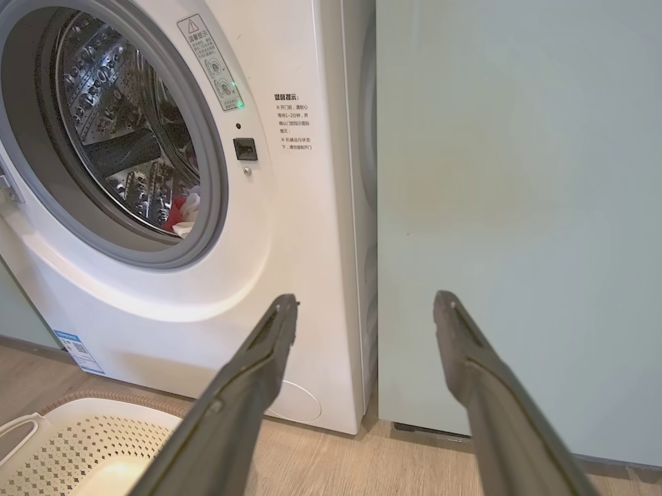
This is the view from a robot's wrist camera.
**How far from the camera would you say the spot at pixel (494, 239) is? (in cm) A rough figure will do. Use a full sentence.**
The estimated depth of the spot at pixel (494, 239) from the camera is 31 centimeters.

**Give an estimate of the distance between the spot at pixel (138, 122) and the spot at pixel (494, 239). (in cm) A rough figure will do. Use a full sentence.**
Going straight from the spot at pixel (138, 122) to the spot at pixel (494, 239) covers 71 centimeters.

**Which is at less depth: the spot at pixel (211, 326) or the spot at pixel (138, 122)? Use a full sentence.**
In the comparison between the spot at pixel (211, 326) and the spot at pixel (138, 122), the closer to the camera is the spot at pixel (211, 326).

